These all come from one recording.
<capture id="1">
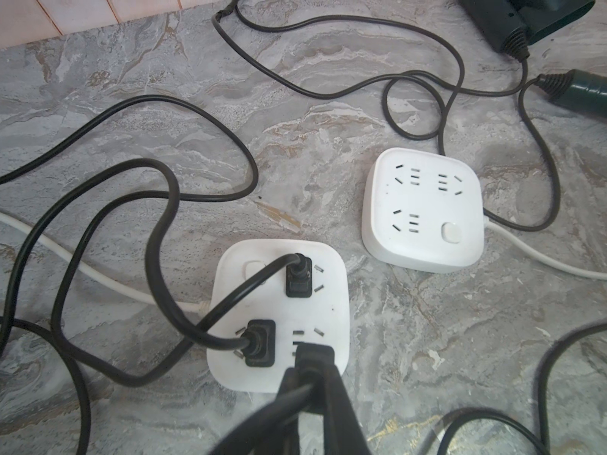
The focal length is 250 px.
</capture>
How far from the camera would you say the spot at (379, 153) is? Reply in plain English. The depth at the spot at (379, 153) is 25.7cm.
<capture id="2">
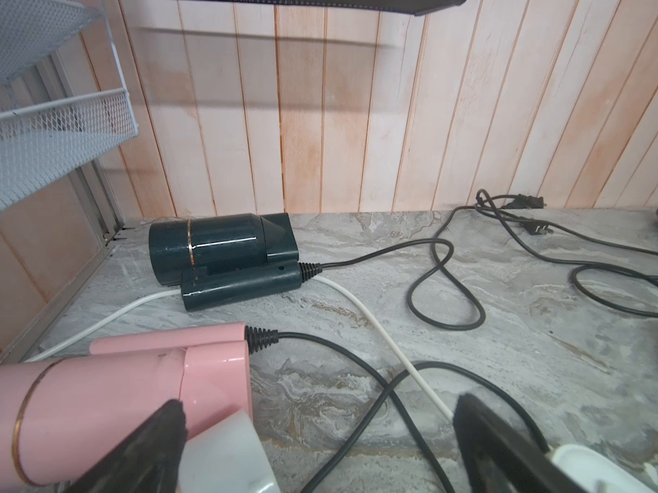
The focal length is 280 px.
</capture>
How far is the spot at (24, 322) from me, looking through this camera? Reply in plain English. The depth of the spot at (24, 322) is 31.2cm.
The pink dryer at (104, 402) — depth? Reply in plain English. The depth of the pink dryer at (104, 402) is 14.9cm.
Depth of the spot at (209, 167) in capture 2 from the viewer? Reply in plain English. The distance from the camera to the spot at (209, 167) in capture 2 is 42.8cm.
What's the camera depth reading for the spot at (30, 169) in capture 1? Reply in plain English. From the lens, the spot at (30, 169) in capture 1 is about 21.7cm away.
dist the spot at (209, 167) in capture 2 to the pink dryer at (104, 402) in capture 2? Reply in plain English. The spot at (209, 167) in capture 2 and the pink dryer at (104, 402) in capture 2 are 34.8cm apart.
